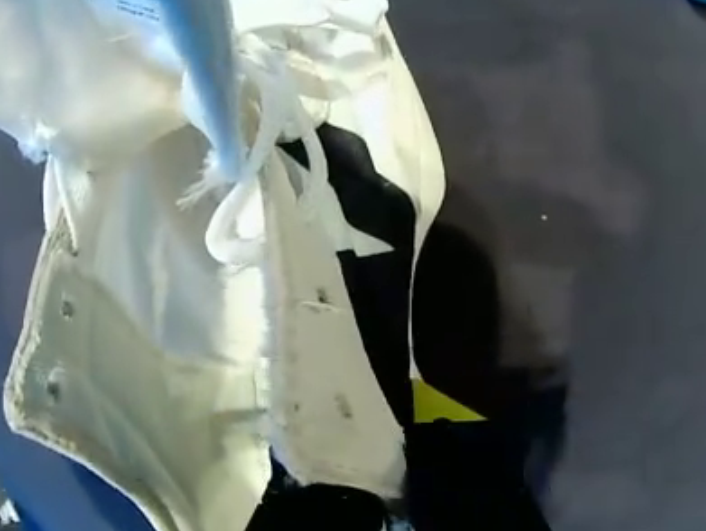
Q1. Quick one: depth of pixel 576,470, in mm?
A1. 143 millimetres

Q2. What distance is there between pixel 540,313 and pixel 594,179, in mm?
A2. 65 millimetres

Q3. Tell me how far it is between pixel 510,241 and pixel 531,409. Measure in mm.
A3. 76 millimetres

Q4. In this picture, how far from the camera is pixel 594,179, in mm?
A4. 141 millimetres

Q5. Estimate the camera's range to pixel 670,87. Measure in mm.
A5. 131 millimetres

Q6. From where this photo was taken, how far away is pixel 510,241, in mm?
A6. 148 millimetres

Q7. I'm wondering how far pixel 493,250 is from pixel 576,470. Measure in mm.
A7. 120 millimetres

